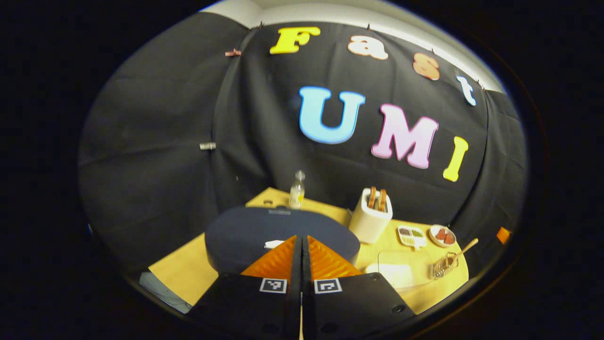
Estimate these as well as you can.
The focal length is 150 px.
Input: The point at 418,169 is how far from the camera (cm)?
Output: about 63.3 centimetres
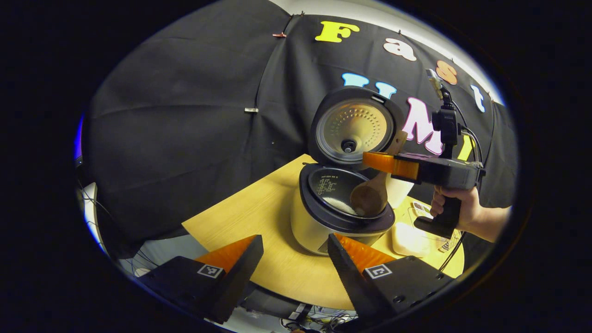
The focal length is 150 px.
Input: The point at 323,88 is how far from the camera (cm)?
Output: about 76.9 centimetres
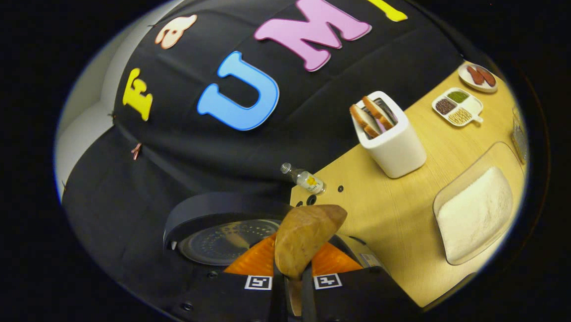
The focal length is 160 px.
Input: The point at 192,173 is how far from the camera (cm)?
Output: about 70.0 centimetres
